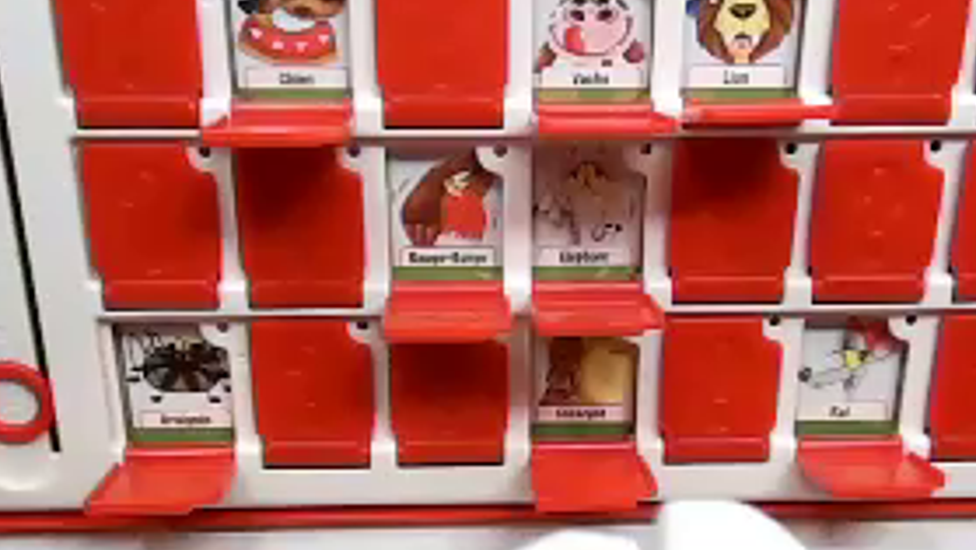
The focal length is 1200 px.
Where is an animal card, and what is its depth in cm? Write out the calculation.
Pixel: (288, 5)
Opposite edges: (234, 26), (345, 21)
Apparent size = sqrt((345 - 234)^2 + (26 - 21)^2) = 111 px
Physical size: about 2.3 cm
Depth = focal length * physical size / apparent size = 1200 * 2.3 / 111 = 24.9 cm
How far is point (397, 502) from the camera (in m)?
0.293
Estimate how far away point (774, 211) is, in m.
0.269
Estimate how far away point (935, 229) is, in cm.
27.3
